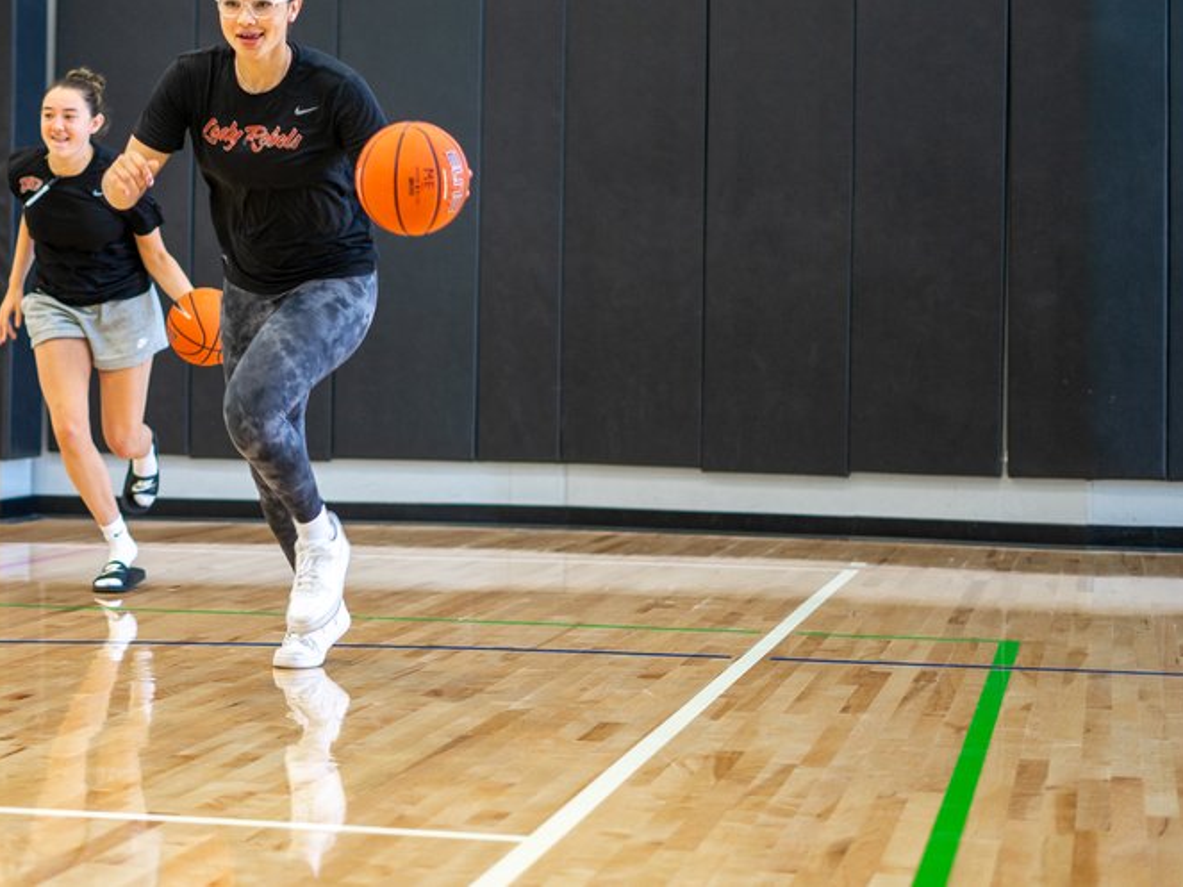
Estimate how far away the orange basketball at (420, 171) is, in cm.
465.6
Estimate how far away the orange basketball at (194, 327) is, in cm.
601.2
